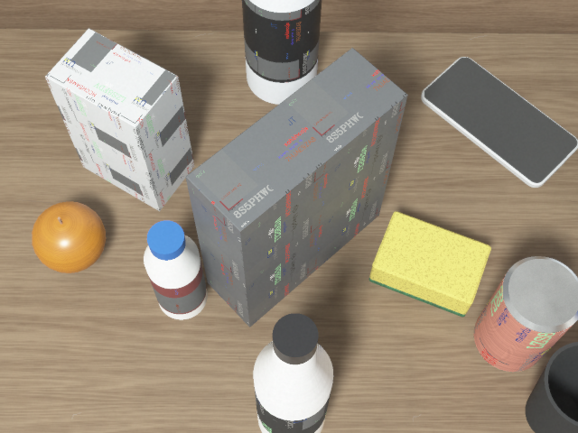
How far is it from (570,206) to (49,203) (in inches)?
20.51

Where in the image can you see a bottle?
(175,271)

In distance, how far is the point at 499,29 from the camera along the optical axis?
192.5 cm

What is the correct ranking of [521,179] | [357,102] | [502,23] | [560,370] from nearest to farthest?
[357,102] < [560,370] < [521,179] < [502,23]

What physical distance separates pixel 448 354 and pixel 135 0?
140.6cm

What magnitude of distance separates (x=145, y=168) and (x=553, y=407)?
15.79 inches

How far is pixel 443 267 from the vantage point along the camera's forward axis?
2.586ft

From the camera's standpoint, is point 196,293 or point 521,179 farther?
point 521,179

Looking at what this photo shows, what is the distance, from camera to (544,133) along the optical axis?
2.912 feet

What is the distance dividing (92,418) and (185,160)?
259 millimetres

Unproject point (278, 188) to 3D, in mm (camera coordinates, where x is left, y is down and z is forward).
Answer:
(8, -20, 623)

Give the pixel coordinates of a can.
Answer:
(527, 313)

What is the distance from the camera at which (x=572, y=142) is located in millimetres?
883

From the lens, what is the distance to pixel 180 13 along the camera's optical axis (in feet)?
6.352

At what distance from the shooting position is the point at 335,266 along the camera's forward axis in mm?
829

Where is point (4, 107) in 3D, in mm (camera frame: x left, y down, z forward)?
(300, -115, 905)

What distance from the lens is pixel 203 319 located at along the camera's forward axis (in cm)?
80.5

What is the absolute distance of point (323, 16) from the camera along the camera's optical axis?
193.6cm

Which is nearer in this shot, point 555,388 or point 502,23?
point 555,388
